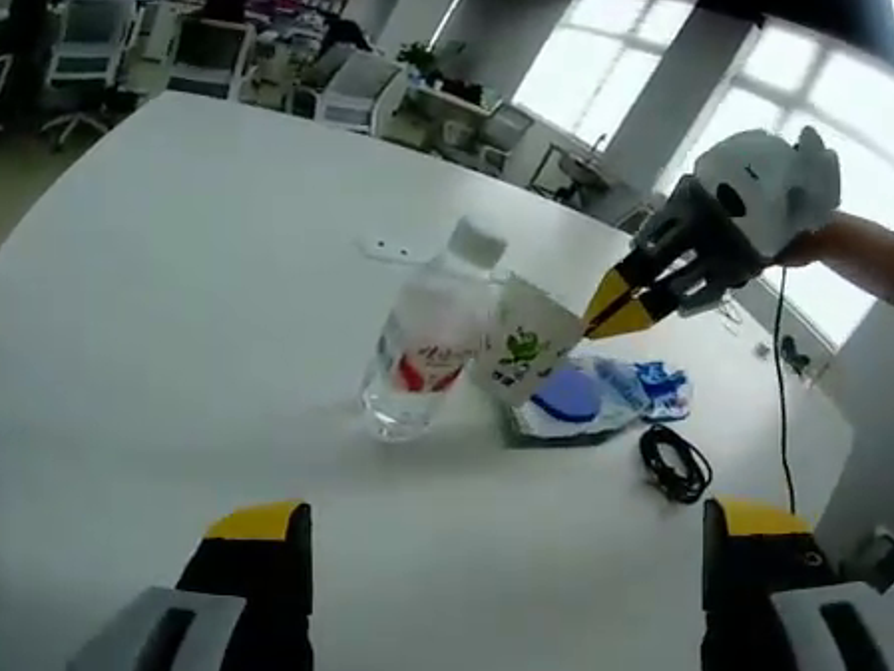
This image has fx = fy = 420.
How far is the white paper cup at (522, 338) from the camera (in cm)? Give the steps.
Actual size ≈ 7.8 cm
Endpoints: (487, 389), (550, 300)
Size in pixels = sqrt((550 - 487)^2 + (389 - 300)^2) = 109 px
Distance from the camera = focal length * actual size / size in pixels = 420 * 7.8 / 109 = 30.1 cm
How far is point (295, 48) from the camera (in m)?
2.206
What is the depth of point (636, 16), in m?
3.065
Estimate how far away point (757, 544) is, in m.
0.076
